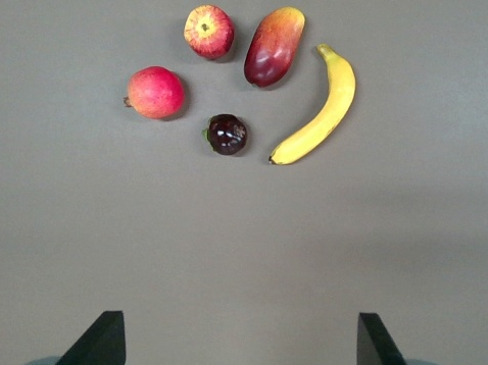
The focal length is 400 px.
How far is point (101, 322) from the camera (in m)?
0.139
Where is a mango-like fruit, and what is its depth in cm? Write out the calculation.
Position in the image: (277, 37)
Edge pixels: (260, 87), (286, 7)
Size in pixels = √((286 − 260)² + (87 − 7)²) = 84 px
Real size ≈ 11.5 cm
Depth = focal length × real size ÷ size in pixels = 400 × 11.5 ÷ 84 = 54.8 cm
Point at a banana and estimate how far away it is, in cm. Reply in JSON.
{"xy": [318, 128], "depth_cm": 57.4}
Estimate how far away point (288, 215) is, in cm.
63.1
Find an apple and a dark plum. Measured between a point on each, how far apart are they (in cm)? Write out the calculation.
Apple: pixel (208, 32), depth ≈ 54.4 cm
Dark plum: pixel (227, 134), depth ≈ 57.3 cm
Gap in the image plane ≈ 13.9 cm
Depth gap = 57.3 − 54.4 = 2.9 cm
Distance = √(gap in the image plane² + depth gap²) = √(13.9² + 2.9²) = 14.2 cm
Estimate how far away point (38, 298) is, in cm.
67.3
